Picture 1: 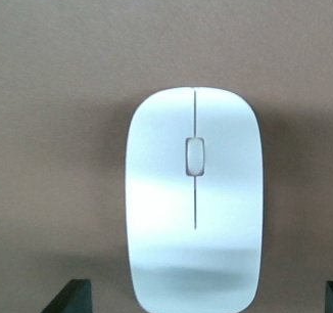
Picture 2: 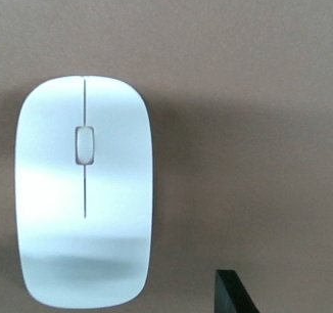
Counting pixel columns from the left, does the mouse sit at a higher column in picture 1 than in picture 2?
yes
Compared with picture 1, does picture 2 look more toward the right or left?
right
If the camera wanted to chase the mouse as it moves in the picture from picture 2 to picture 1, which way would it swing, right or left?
right
